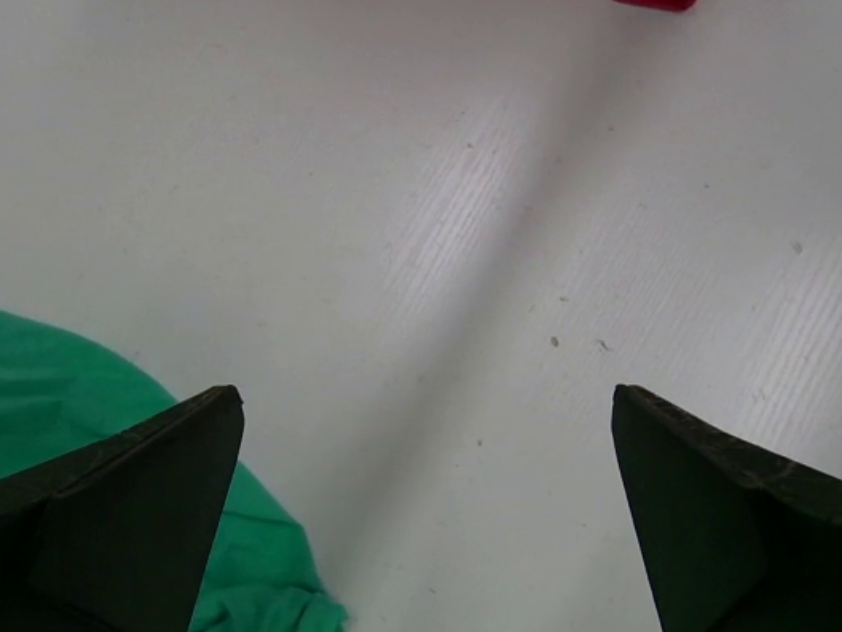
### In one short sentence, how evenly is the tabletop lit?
The light is uneven, with a brighter glare patch and a soft darker band across the surface.

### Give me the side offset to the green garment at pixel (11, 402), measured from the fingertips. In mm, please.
228 mm left

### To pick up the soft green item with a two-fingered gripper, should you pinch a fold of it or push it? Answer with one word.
Pinch

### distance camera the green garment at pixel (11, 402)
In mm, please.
333 mm

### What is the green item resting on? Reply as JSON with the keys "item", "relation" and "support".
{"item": "green cloth", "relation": "on", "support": "white surface"}

